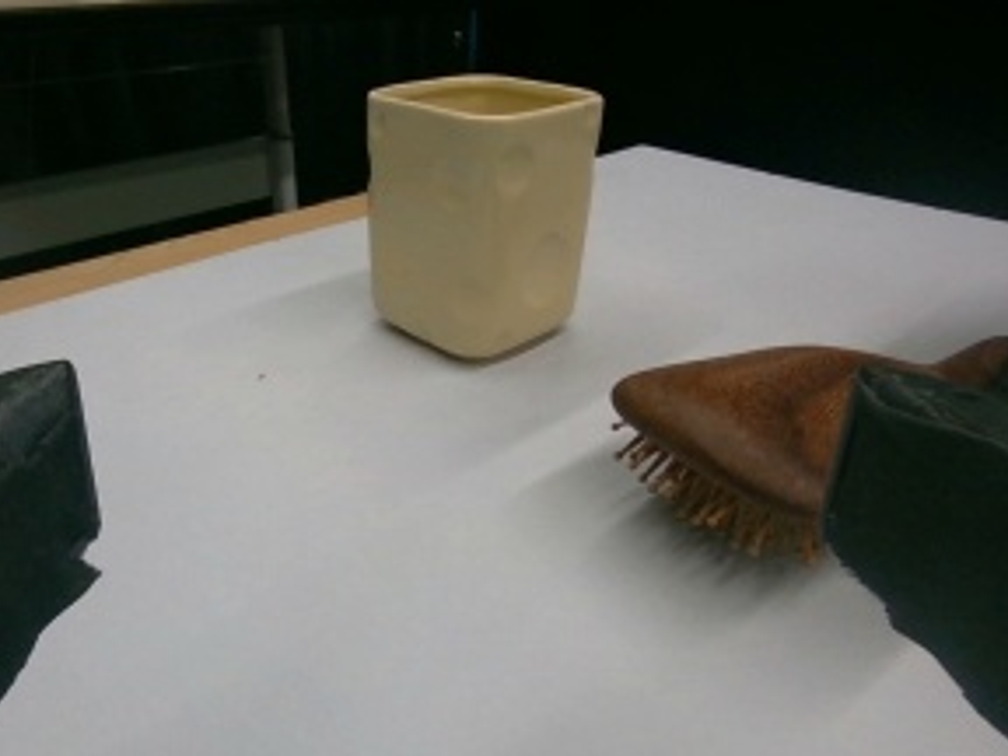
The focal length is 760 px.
> Could a parallel gripper set to 0.18 meters close around the cup?
A) Yes B) No
A
> I'd like the distance from the camera to the cup.
A) 0.677 meters B) 0.305 meters C) 0.205 meters D) 0.455 meters
B
